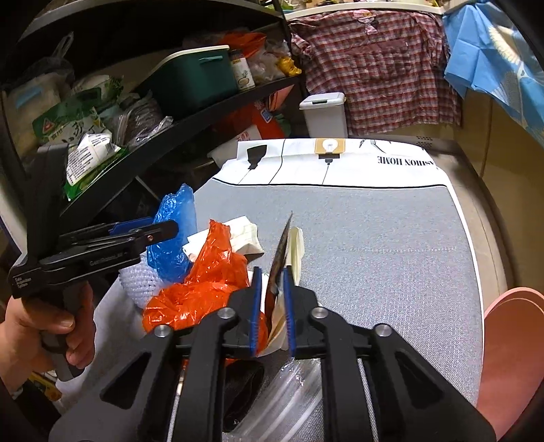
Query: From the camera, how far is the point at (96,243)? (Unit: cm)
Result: about 11.0 centimetres
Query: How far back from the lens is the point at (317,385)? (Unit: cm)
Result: about 12.3 centimetres
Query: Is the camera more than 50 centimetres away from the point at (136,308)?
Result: no
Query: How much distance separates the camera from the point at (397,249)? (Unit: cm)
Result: about 19.1 centimetres
